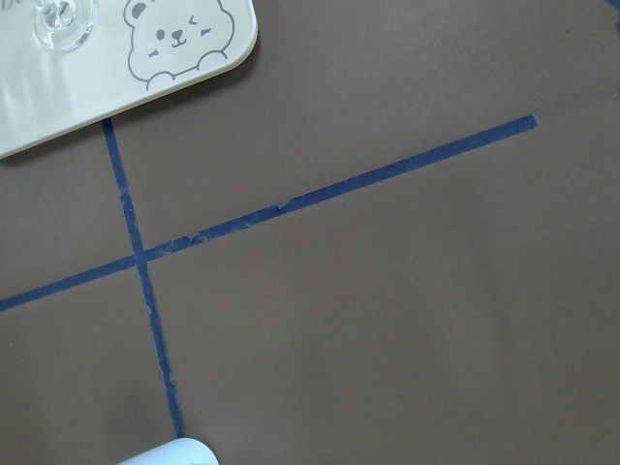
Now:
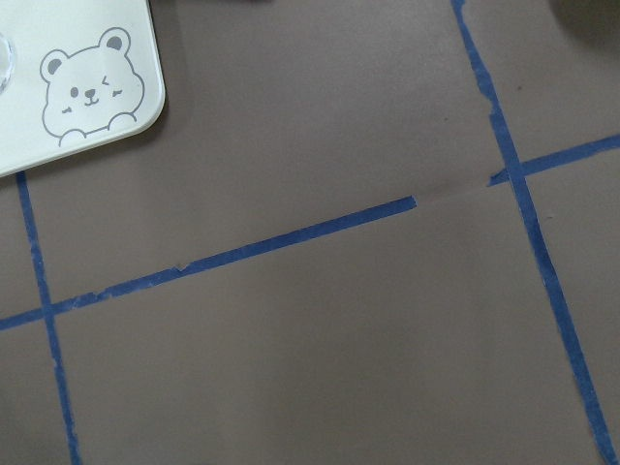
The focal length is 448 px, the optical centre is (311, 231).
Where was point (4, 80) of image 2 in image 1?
[86, 30]
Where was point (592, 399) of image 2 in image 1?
out of view
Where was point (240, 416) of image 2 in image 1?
[350, 356]
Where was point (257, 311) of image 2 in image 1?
[364, 246]
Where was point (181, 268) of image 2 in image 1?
[280, 206]
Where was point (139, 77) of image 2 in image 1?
[228, 13]
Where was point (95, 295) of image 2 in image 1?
[189, 239]
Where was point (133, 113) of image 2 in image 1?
[223, 51]
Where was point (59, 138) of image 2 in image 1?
[146, 82]
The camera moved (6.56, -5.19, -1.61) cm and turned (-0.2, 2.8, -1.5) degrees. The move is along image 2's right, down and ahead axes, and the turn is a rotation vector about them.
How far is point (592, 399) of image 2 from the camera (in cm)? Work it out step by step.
Match in image 1: out of view, so can't triangulate
Depth ≈ 29.9 cm
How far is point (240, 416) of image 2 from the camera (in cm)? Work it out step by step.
Match in image 1: (350, 356)
Lens distortion: small
With the camera's turn undone = (350, 356) rotated by (0.2, -2.8, 1.5) degrees = (325, 355)
Disparity in x = 325 - 240 = 85 px
Pixels from centre = 325 - 311 = 14 px
Depth = (focal length · move right - pixels from centre · move ahead) / disparity = (448 · 6.56 - 14 · (-1.61)) / 85 = (2938.88 - (-22.54)) / 85 = 2961.42 / 85 = 34.8 cm
